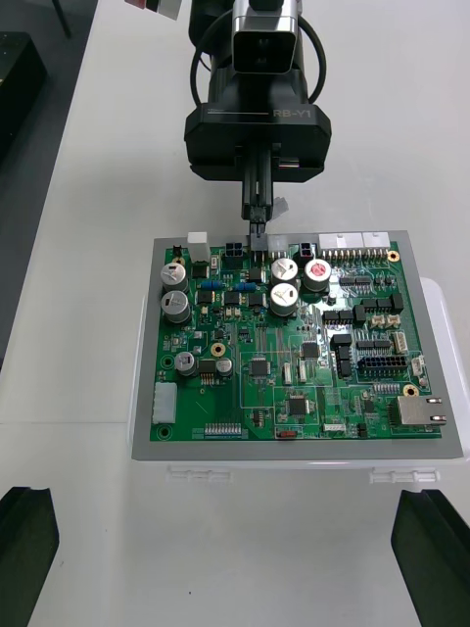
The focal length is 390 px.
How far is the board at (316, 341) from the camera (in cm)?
25.5
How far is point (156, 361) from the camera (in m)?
0.252
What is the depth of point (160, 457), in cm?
22.8
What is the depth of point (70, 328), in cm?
44.0
